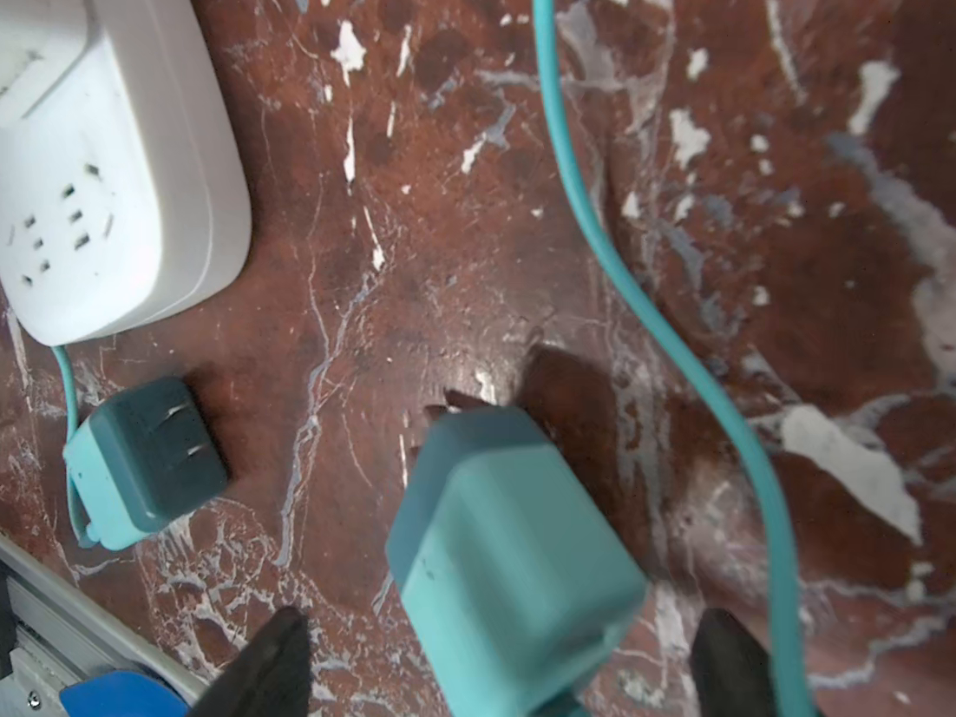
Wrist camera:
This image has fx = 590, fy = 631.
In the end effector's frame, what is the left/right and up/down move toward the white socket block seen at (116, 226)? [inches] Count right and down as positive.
[-3.7, -1.4]
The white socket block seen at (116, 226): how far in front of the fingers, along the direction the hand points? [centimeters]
8.0
